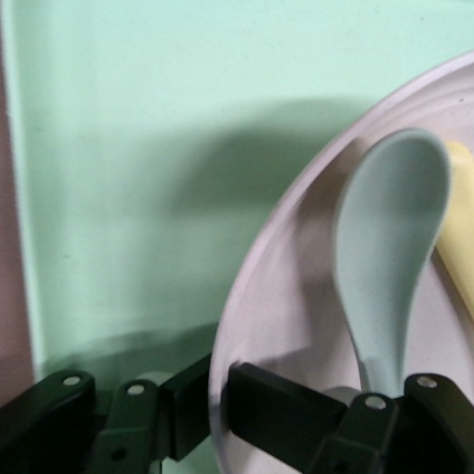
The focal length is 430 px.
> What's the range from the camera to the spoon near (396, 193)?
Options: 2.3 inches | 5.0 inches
5.0 inches
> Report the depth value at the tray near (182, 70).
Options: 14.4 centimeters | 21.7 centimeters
14.4 centimeters
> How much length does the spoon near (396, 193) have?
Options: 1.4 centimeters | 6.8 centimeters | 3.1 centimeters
6.8 centimeters
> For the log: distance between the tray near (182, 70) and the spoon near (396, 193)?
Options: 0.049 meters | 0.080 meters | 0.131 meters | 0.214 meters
0.080 meters
